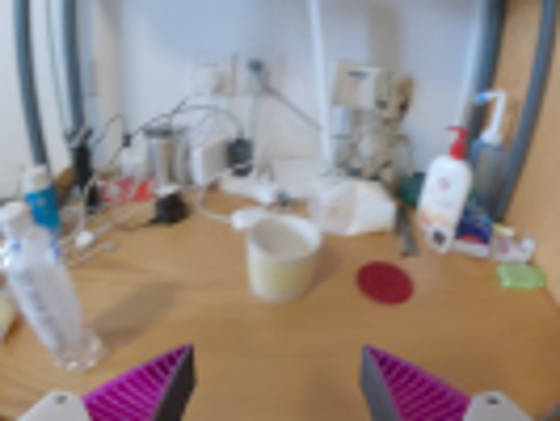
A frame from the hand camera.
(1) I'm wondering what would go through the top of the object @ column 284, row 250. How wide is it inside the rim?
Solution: around 3.2 inches
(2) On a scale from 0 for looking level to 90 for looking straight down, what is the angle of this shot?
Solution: around 33 deg
